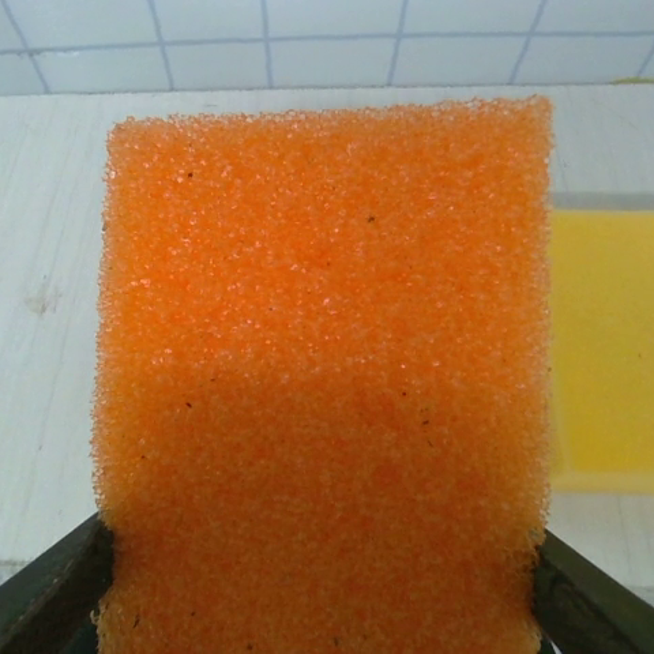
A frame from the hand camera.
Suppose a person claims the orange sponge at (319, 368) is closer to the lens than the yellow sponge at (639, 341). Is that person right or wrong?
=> Right.
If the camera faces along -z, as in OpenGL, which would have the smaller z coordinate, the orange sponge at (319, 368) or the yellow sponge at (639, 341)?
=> The yellow sponge.
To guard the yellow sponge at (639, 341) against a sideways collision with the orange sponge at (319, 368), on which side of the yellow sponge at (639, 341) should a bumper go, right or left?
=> Left.
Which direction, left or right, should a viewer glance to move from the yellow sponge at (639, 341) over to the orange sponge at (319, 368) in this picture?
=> Left.
